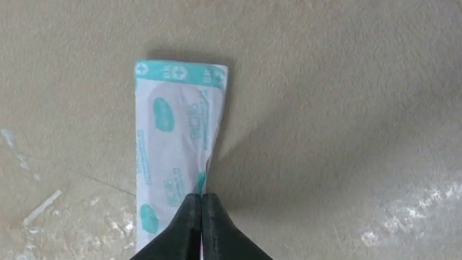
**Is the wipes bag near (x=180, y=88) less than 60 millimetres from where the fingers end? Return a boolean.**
True

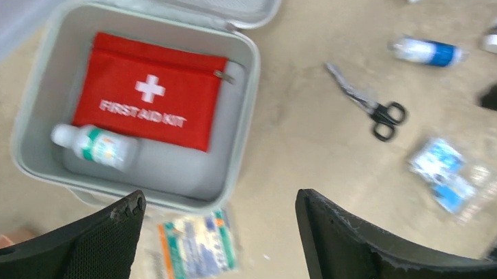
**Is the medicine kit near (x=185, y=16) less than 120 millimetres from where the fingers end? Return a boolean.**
False

